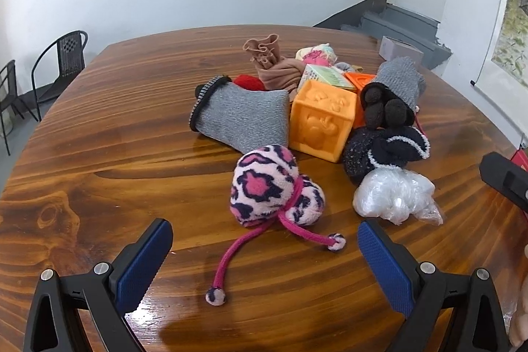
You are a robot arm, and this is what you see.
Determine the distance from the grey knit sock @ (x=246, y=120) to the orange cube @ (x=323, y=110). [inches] 2.6
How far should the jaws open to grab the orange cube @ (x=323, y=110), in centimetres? 5.4
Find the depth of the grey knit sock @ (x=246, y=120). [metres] 0.190
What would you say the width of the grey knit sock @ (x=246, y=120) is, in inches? 2.2
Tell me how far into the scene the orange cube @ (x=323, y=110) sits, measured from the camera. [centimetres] 17.9
